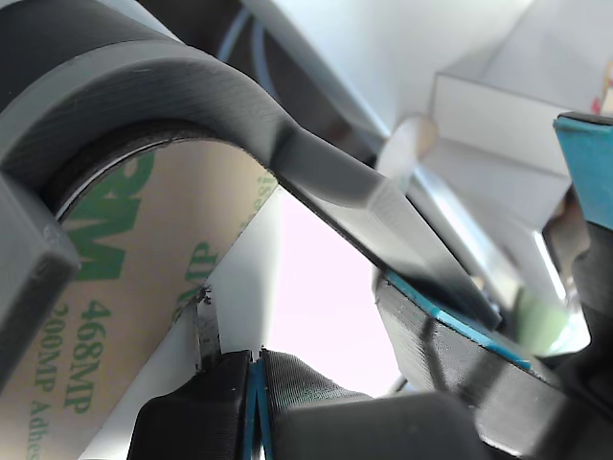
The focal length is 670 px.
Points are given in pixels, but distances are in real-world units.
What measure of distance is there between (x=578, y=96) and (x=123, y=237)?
26.0 cm

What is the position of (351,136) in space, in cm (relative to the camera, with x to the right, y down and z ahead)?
(1.6, -5.1, 30.6)

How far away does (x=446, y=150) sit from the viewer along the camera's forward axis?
317mm

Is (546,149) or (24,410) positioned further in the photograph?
(546,149)

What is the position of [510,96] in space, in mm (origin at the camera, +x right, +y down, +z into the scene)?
(87, -68, 281)

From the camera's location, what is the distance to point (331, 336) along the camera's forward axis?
0.148m

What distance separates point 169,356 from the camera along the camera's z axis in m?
0.113

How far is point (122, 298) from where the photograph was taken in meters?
0.097

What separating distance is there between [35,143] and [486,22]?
272mm

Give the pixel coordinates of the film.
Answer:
(106, 317)

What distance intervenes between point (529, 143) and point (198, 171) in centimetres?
22.6

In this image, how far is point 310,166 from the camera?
0.112m

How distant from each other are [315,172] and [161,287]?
0.105 feet

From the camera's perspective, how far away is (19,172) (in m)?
0.082

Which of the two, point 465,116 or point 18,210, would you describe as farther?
point 465,116

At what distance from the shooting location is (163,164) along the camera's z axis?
9.0cm

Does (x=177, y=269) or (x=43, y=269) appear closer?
(x=43, y=269)

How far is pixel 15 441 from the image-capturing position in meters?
0.094
